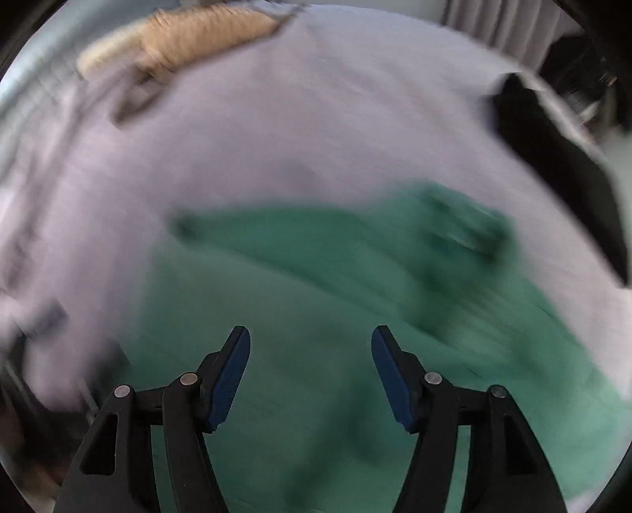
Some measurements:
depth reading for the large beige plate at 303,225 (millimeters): Can't see any large beige plate
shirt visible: Yes
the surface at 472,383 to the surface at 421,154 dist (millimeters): 200
